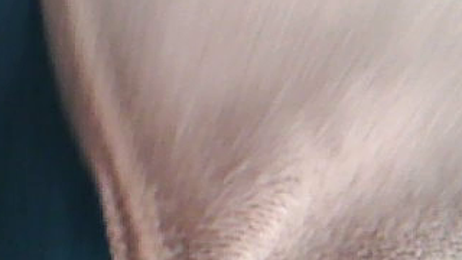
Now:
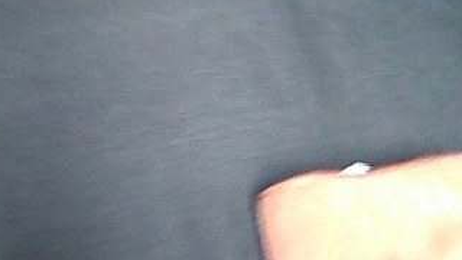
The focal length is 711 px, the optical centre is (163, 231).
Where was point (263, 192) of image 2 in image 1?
out of view
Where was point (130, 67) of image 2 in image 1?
out of view
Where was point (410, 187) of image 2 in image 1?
out of view
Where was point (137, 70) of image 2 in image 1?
out of view
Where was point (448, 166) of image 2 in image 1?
out of view
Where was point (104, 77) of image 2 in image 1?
out of view
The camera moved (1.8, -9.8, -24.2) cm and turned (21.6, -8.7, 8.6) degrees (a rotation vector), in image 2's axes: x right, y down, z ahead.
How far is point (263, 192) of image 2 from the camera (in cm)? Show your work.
Match in image 1: out of view, so can't triangulate
Estimated depth ≈ 43.3 cm
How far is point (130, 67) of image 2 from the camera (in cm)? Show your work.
Match in image 1: out of view, so can't triangulate
Estimated depth ≈ 43.8 cm
